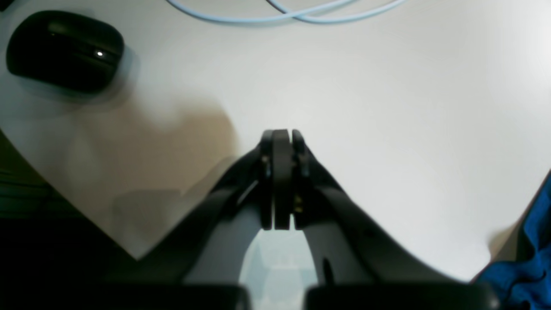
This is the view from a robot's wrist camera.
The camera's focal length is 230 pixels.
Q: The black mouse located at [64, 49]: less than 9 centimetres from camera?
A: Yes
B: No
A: B
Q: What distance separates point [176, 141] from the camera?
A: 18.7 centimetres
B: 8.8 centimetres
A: A
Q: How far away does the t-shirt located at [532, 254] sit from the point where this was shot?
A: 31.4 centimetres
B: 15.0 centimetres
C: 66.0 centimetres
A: B
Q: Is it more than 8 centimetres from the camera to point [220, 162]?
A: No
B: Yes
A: B
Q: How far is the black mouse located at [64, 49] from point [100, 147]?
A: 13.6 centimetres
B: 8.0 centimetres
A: B
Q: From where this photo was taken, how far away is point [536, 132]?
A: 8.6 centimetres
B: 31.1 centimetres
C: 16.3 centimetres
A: C
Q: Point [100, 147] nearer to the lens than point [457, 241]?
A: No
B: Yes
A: A
